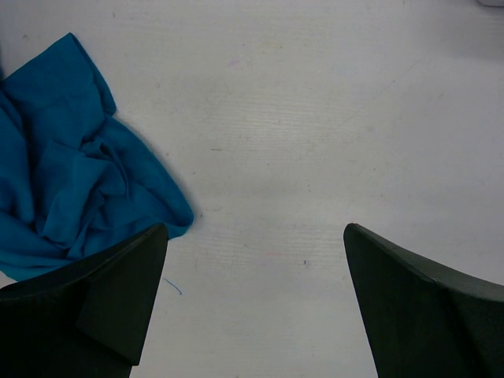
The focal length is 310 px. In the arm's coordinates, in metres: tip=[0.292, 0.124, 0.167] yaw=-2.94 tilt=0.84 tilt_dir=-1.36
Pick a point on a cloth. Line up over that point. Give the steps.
Cloth: at (83, 185)
Spot straight below the gripper: (258, 205)
Error right in the picture ≈ -0.149 m
Error up in the picture ≈ 0.021 m
Picture right, in the arm's axes = (cos(yaw), sin(yaw)) = (cos(-2.94), sin(-2.94)) = (-0.980, -0.200)
Picture up, in the arm's axes = (-sin(yaw), cos(yaw)) = (0.200, -0.980)
Move = error right × picture right + error up × picture up = -0.149 × (-0.980, -0.200) + 0.021 × (0.200, -0.980) = (0.150, 0.009) m
Target = tip + move = (0.292, 0.124) + (0.150, 0.009) = (0.442, 0.133) m
Distance to move = √(0.150² + 0.009²) = 0.150 m
Lined up before the move (within 0.02 m)? 0.150 ≥ 0.02, so no
